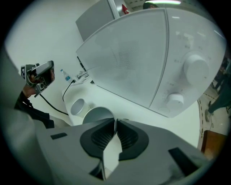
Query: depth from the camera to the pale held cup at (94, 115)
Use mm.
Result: The pale held cup at (94, 115) sits about 127 mm away.
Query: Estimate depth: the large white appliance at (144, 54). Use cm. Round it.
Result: Estimated at 7 cm.
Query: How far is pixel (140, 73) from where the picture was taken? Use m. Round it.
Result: 0.11 m or so.
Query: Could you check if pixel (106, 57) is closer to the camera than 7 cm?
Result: no
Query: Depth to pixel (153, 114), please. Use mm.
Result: Estimated at 174 mm.
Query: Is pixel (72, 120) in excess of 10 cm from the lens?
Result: yes
